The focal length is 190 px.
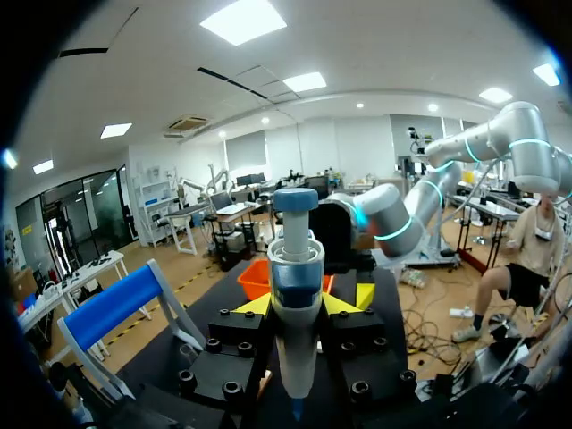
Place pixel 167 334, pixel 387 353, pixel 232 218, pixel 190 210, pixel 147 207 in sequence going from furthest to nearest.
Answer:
1. pixel 147 207
2. pixel 190 210
3. pixel 232 218
4. pixel 167 334
5. pixel 387 353

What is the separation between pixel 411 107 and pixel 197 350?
206.16 inches

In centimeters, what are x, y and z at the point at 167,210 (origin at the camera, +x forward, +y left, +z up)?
(408.7, 327.6, 33.0)

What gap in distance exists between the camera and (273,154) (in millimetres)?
5466

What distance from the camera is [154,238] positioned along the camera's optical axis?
11.719ft

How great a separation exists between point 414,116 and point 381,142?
135.3 cm

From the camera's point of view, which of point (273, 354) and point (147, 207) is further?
point (147, 207)

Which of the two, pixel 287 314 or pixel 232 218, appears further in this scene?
pixel 232 218

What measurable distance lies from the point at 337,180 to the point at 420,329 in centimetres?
347.8

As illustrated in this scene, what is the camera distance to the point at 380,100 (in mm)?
3126

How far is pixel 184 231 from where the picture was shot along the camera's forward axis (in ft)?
14.126

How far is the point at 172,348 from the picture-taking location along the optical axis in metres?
0.371

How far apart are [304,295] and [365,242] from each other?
2303mm

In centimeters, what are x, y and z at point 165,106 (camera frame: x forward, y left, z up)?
(214.6, 213.8, 193.0)

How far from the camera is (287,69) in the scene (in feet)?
6.538

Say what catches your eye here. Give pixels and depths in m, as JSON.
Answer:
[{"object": "pipette", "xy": [294, 321], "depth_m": 0.107}]

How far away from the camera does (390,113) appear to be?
4.063m

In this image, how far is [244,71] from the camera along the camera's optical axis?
1.872 metres
